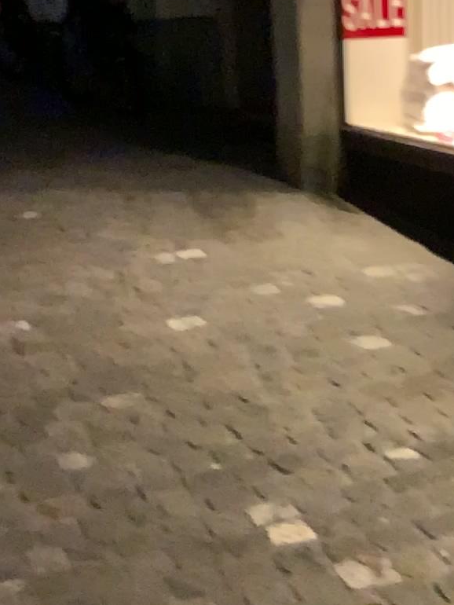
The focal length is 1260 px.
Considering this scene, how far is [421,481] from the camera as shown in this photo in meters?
2.67

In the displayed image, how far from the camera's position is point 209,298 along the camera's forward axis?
408 centimetres

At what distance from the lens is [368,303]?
3925 mm

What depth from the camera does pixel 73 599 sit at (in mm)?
2313

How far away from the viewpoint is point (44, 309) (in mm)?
4056

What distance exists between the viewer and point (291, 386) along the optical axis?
10.7 feet

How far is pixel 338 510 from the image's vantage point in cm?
257

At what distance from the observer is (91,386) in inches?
132
